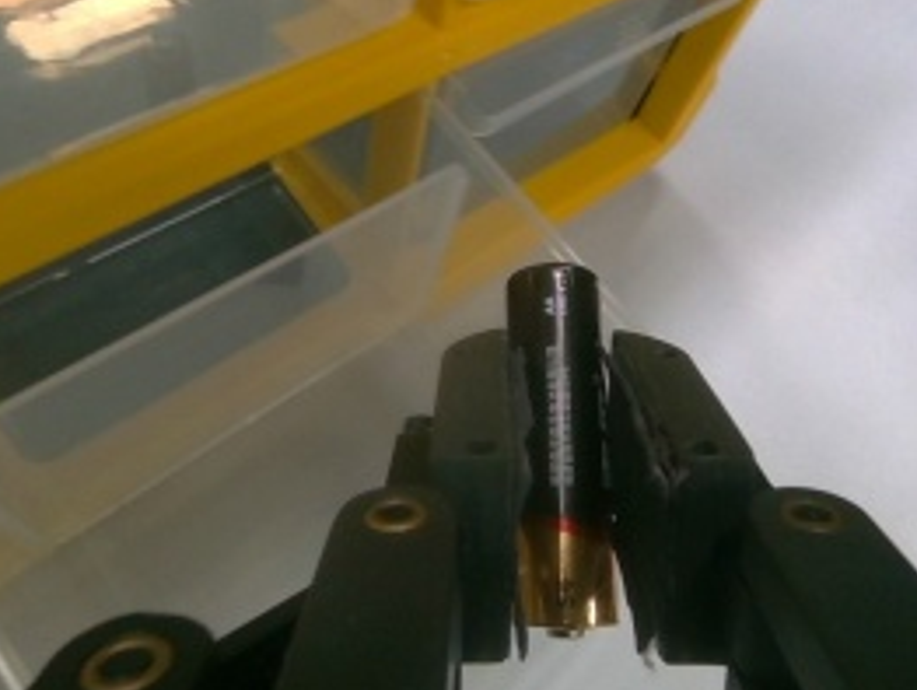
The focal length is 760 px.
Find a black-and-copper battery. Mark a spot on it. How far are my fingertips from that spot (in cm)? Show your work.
Where the fingertips would meet: at (551, 401), depth ≈ 11.4 cm
Black-and-copper battery: at (565, 569), depth ≈ 9.3 cm
Ahead = object depth - fingertip depth = 9.3 - 11.4 = -2.1 cm
Right of the fingertips ≈ 0.0 cm
Down from the fingertips ≈ 1.9 cm
Distance = √(ahead² + right² + down²) = √((-2.1)² + 0.0² + 1.9²) = 2.8 cm
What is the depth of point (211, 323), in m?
0.147
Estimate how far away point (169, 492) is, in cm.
21.7
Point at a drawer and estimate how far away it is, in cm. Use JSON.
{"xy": [117, 29], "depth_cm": 11.3}
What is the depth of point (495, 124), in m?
0.177
